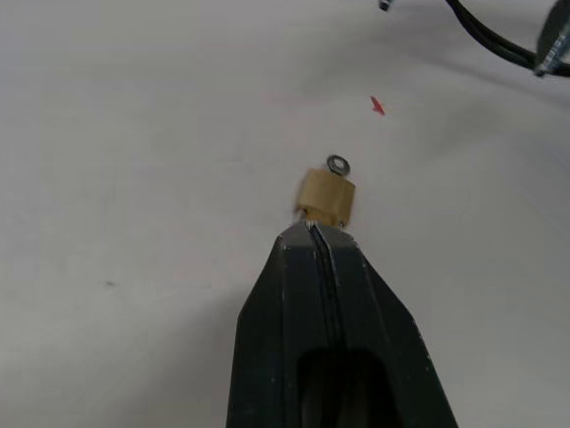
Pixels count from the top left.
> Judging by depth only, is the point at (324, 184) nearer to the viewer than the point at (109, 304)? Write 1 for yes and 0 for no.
0
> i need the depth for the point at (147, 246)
About 15 cm
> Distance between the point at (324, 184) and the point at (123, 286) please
About 9 cm
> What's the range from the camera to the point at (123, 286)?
About 14 cm
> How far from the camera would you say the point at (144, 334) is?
About 13 cm
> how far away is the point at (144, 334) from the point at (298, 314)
About 8 cm
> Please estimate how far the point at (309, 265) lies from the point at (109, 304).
About 9 cm
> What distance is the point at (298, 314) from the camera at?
About 6 cm
